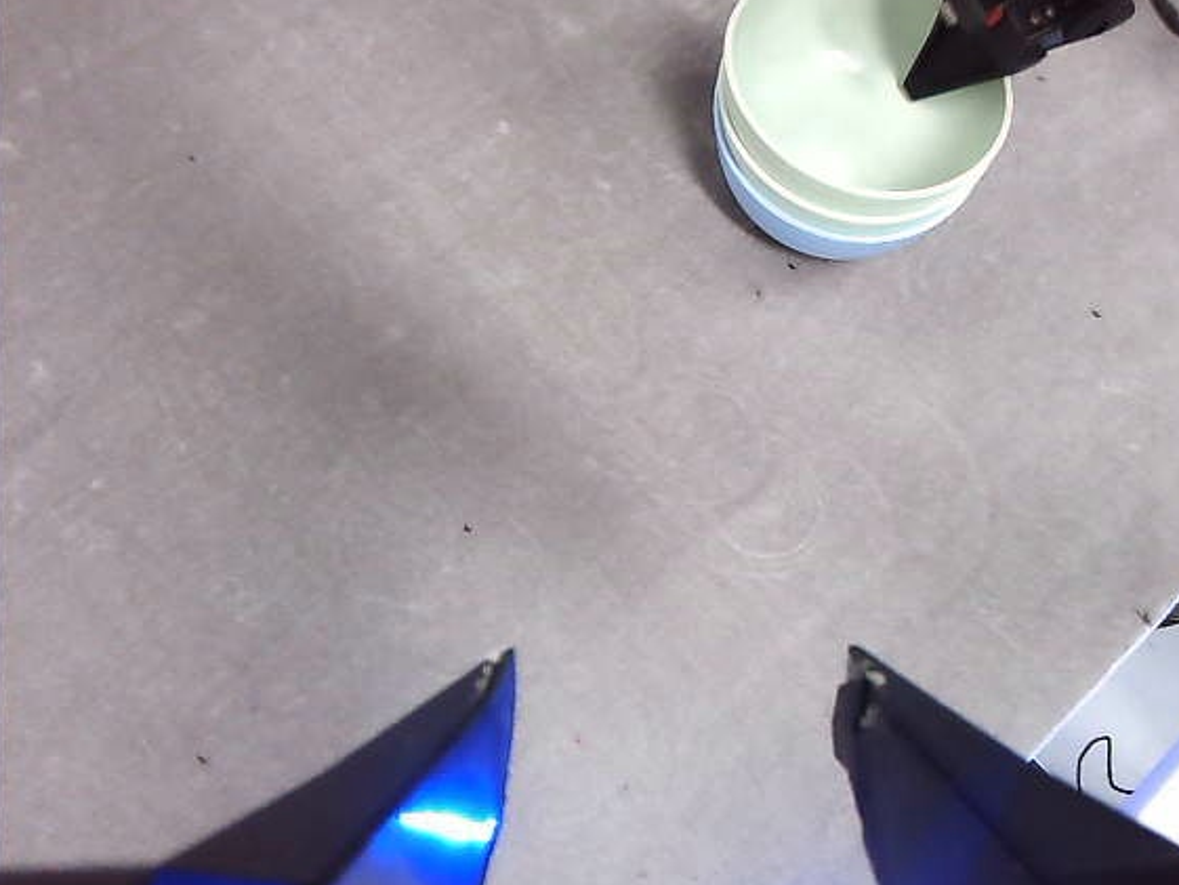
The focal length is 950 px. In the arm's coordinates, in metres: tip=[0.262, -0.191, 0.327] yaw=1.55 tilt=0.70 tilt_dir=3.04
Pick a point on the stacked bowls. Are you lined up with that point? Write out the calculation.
Stacked bowls: at (864, 120)
Going straight down, the gripper lands at: (638, 796)
Offset right in the picture ≈ 0.115 m
Offset up in the picture ≈ 0.331 m
Picture right, in the arm's axes = (cos(yaw), sin(yaw)) = (cos(1.55), sin(1.55)) = (0.021, 1.000)
Picture up, in the arm's axes = (-sin(yaw), cos(yaw)) = (-1.000, 0.021)
Move = offset right × picture right + offset up × picture up = 0.115 × (0.021, 1.000) + 0.331 × (-1.000, 0.021) = (-0.329, 0.122) m
Goal = tip + move = (0.262, -0.191) + (-0.329, 0.122) = (-0.067, -0.069) m
Distance to move = √((-0.329)² + 0.122²) = 0.351 m
Lined up (within 0.02 m)? 0.351 ≥ 0.02, so no
